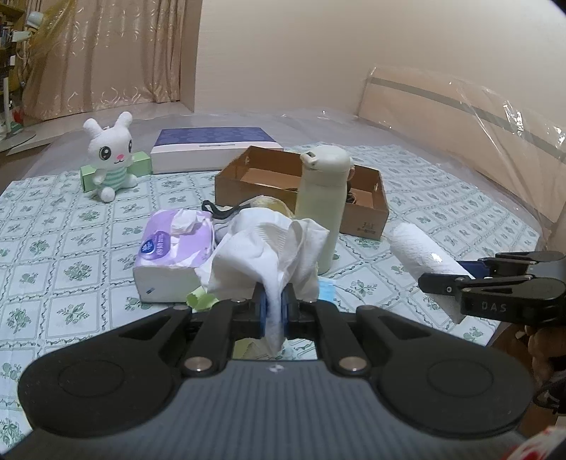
How far back is point x=476, y=142 relative to point x=161, y=242, as seen by the camera?
A: 0.76 meters
B: 1.51 meters
A
How far back is point x=419, y=86 relative to point x=193, y=134, as seen by the camera?
A: 0.57 meters
B: 0.93 meters
A
How far back is point x=361, y=107 relative to point x=367, y=133, as seen by the camera?
A: 0.05 meters
B: 0.47 meters
C: 0.22 meters
D: 0.10 meters
B
